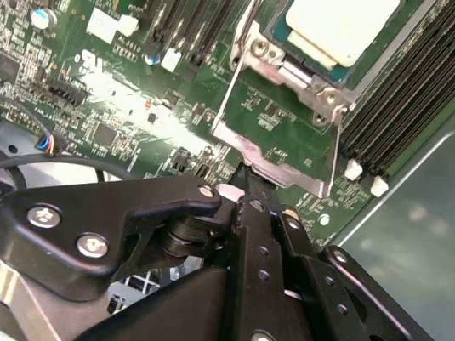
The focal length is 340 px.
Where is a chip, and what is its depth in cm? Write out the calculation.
Pixel: (7, 67)
Edges: (1, 78), (11, 57)
Size in pixels = sqrt((11 - 1)^2 + (78 - 57)^2) = 23 px
Actual size ≈ 1.3 cm
Distance from the camera = focal length * actual size / size in pixels = 340 * 1.3 / 23 = 19.2 cm
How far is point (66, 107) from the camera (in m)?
0.188
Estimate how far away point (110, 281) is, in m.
0.071
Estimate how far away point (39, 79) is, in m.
0.179
